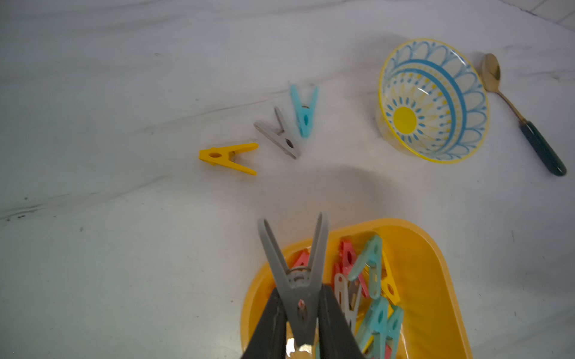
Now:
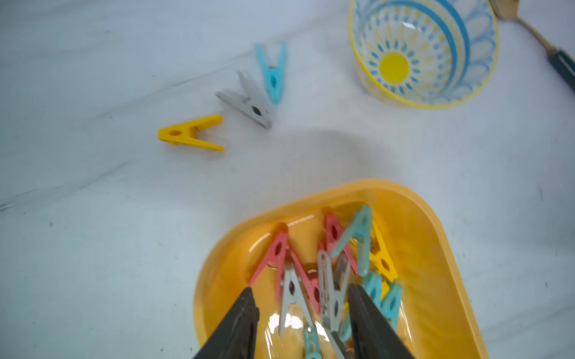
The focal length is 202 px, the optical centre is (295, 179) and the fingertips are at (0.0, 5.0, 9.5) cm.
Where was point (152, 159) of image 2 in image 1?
[190, 175]
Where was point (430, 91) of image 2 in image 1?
[433, 144]
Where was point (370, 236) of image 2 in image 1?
[380, 263]
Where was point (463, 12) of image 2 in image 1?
[462, 87]
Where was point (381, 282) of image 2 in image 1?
[387, 305]
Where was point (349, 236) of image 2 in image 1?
[364, 262]
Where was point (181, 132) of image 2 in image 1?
[220, 154]
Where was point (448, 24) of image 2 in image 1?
[450, 93]
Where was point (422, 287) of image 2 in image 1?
[421, 311]
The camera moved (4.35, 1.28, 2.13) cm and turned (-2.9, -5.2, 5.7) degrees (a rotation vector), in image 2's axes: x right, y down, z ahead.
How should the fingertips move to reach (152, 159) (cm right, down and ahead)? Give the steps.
Same point in image 1: (190, 175)
Lens distortion: small
Corrected for the turn = (190, 175) rotated by (2.9, 5.2, -5.7) degrees = (212, 174)
Disparity in x = 212 − 152 = 60 px
Pixels from centre = 212 − 295 = -83 px
Depth = (focal length × move right − pixels from centre × move ahead) ÷ disparity = (202 × 4.35 − (-83) × 2.13) ÷ 60 = (878.7 − (-176.79)) ÷ 60 = 1055.49 ÷ 60 = 17.6 cm
Right of the camera = (x − centre x) × depth ÷ focal length = (152 − 295) × 17.6 ÷ 202 = -12.5 cm
Down from the camera = (y − centre y) × depth ÷ focal length = (159 − 179) × 17.6 ÷ 202 = -1.7 cm
From the fingertips = (right, down, depth) − fingertips = (-12.5, -1.7, 17.6) − (0.0, 5.0, 9.5) = (-12.5, -6.7, 8.1) cm
Is that point where the fingertips would close? no
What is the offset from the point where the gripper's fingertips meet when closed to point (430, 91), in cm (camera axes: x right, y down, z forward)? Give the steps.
Same point in image 1: (433, 144)
Lens distortion: small
Corrected for the turn = (433, 144) rotated by (2.9, 5.2, -5.7) degrees = (459, 115)
Disparity in x = 459 − 430 = 29 px
Pixels from centre = 459 − 295 = 164 px
Depth = (focal length × move right − pixels from centre × move ahead) ÷ disparity = (202 × 4.35 − 164 × 2.13) ÷ 29 = (878.7 − 349.32) ÷ 29 = 529.38 ÷ 29 = 18.3 cm
Right of the camera ≈ 12.2 cm
Down from the camera ≈ -7.5 cm
From the fingertips = (right, down, depth) − fingertips = (12.2, -7.5, 18.3) − (0.0, 5.0, 9.5) = (12.2, -12.5, 8.8) cm
Is that point where the fingertips would close? no
